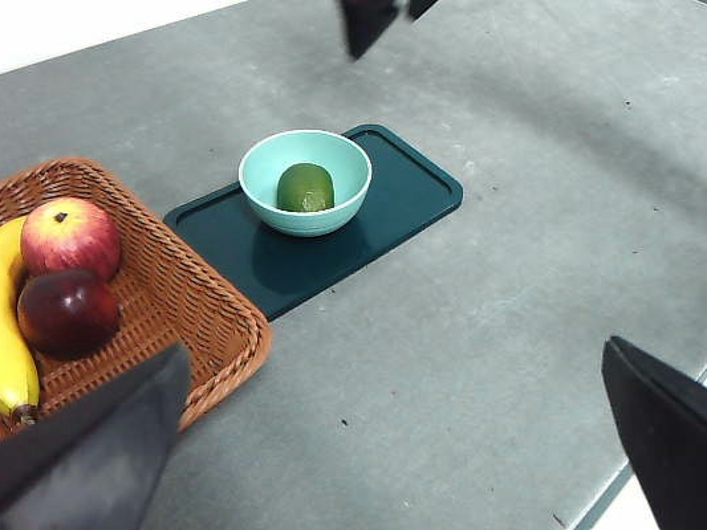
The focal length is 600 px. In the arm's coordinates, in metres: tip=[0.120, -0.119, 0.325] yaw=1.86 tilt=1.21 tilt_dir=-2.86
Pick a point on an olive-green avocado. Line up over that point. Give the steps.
Olive-green avocado: pixel (304, 187)
Going straight down, the gripper lands: below the picture
Offset right in the picture ≈ -0.081 m
Offset up in the picture ≈ 0.358 m
Picture right, in the arm's axes = (cos(yaw), sin(yaw)) = (cos(1.86), sin(1.86)) = (-0.285, 0.958)
Picture up, in the arm's axes = (-sin(yaw), cos(yaw)) = (-0.958, -0.285)
Move = offset right × picture right + offset up × picture up = -0.081 × (-0.285, 0.958) + 0.358 × (-0.958, -0.285) = (-0.320, -0.180) m
Goal = tip + move = (0.120, -0.119) + (-0.320, -0.180) = (-0.200, -0.299) m
Distance to move = √((-0.320)² + (-0.180)²) = 0.367 m
Already lined up (within 0.02 m)? 0.367 ≥ 0.02, so no
